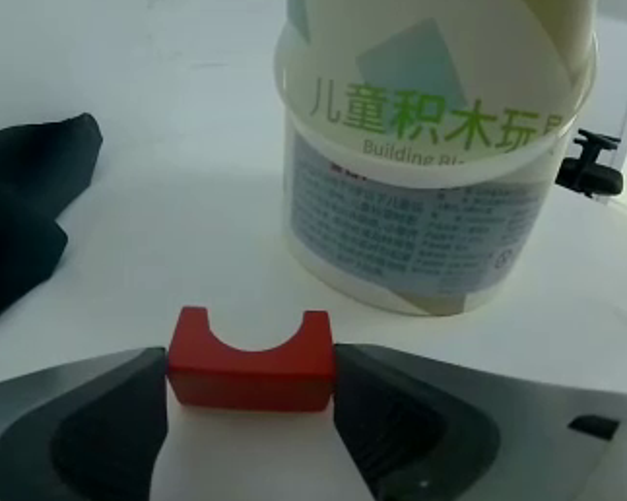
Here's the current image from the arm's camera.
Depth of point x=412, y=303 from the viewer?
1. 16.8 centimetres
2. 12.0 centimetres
1.
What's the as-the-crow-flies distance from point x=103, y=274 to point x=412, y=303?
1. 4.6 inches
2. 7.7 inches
2.
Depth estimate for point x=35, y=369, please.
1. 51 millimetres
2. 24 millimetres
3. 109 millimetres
3.
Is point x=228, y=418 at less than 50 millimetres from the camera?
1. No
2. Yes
1.
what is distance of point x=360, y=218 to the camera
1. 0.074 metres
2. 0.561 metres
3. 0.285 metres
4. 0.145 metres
4.
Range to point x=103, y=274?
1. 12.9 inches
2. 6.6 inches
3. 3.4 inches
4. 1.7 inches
2.
